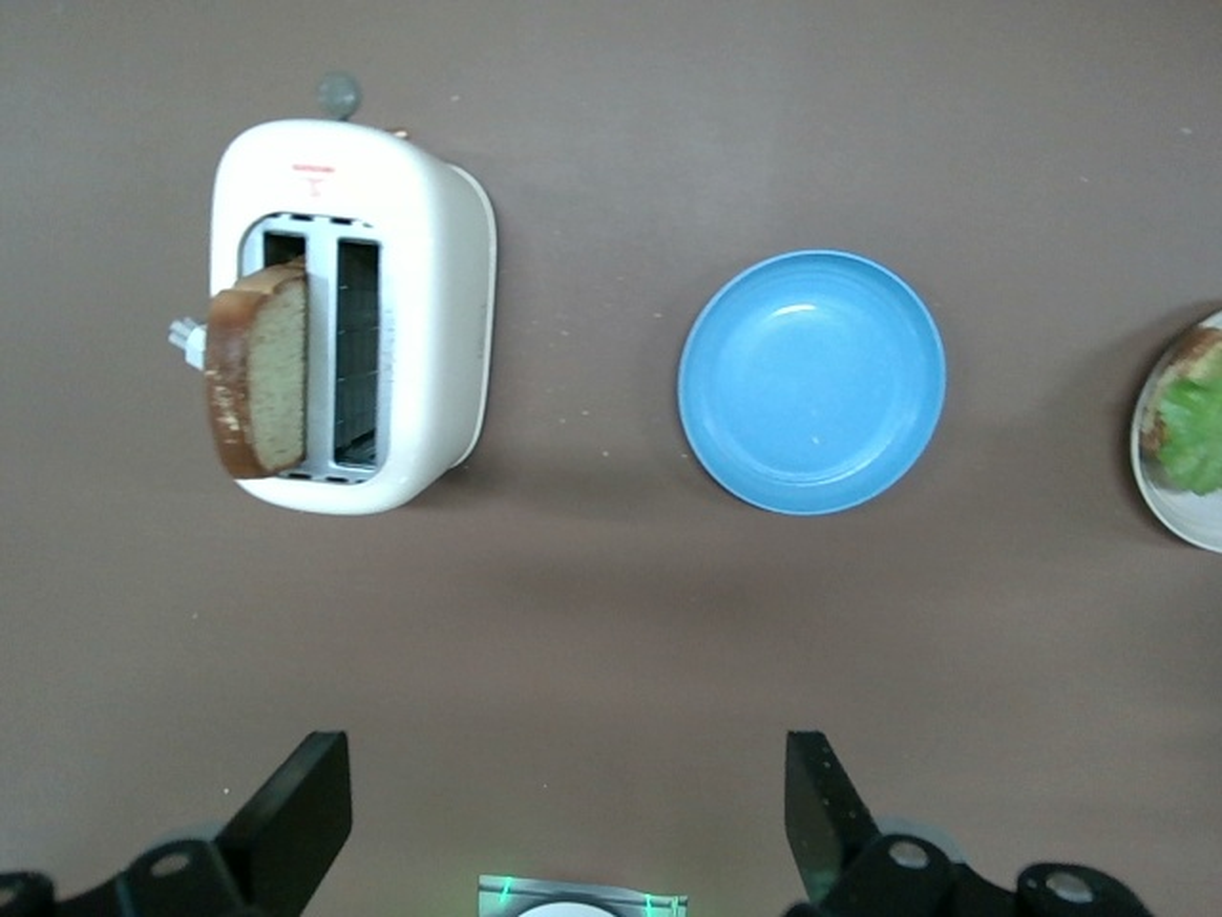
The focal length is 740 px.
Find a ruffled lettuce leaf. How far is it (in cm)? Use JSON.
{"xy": [1190, 409], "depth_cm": 52.1}
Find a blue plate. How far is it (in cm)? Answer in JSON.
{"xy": [812, 371], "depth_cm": 56.8}
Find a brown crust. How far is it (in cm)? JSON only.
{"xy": [235, 306], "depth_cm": 35.1}
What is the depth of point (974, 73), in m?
0.53
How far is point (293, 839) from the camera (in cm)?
12.4
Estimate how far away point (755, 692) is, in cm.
63.5
